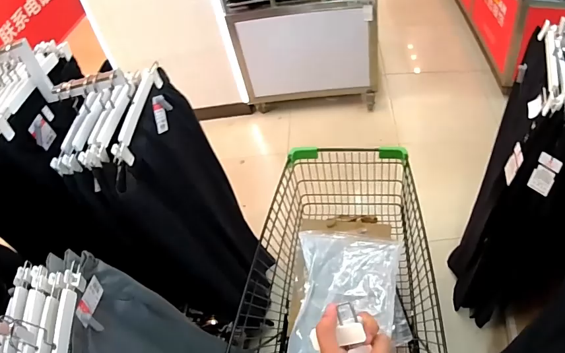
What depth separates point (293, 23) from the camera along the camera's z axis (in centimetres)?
193.5

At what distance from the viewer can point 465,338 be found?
1493 millimetres

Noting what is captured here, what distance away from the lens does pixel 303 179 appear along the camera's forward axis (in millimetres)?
1267

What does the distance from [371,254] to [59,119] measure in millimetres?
1002

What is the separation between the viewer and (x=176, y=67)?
2305mm

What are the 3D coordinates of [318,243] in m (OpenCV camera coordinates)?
(0.115, 0.216, 1.292)

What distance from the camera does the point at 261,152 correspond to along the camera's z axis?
94.08 inches

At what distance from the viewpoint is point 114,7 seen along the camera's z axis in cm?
193.6

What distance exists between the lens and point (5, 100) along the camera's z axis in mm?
747

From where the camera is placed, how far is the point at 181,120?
106.6cm

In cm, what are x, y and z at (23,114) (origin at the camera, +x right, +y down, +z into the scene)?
(-59.9, -14.0, 77.7)

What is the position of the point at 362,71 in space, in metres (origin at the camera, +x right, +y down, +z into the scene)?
(0.419, -0.568, 2.099)

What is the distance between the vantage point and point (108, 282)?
715 millimetres
